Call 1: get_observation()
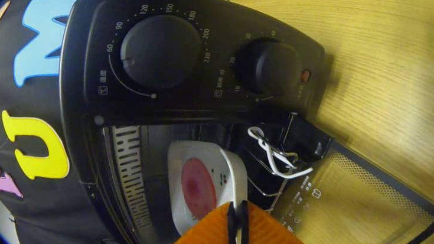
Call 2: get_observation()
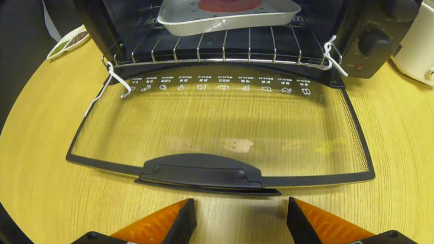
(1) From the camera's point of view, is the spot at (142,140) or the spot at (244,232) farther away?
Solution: The spot at (142,140)
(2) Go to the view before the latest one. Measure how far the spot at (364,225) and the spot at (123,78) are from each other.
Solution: Approx. 7.9 inches
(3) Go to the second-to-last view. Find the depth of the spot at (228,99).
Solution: Approx. 4.3 inches
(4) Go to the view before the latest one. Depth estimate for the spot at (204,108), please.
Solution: Approx. 4.2 inches
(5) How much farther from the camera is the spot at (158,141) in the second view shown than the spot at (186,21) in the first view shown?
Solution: 4.1 inches
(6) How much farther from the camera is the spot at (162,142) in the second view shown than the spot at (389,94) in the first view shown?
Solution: 3.3 inches
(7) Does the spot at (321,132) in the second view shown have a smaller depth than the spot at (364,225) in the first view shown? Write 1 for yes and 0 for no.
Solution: 0
